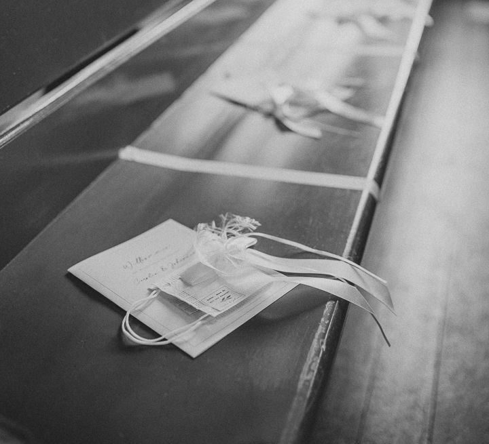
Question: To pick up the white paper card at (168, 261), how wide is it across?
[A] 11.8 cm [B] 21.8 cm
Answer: [A]

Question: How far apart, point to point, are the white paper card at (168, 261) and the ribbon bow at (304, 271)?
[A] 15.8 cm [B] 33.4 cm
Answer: [A]

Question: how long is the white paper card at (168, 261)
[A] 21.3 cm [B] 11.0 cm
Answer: [A]

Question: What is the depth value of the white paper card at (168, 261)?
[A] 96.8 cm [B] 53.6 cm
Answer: [A]

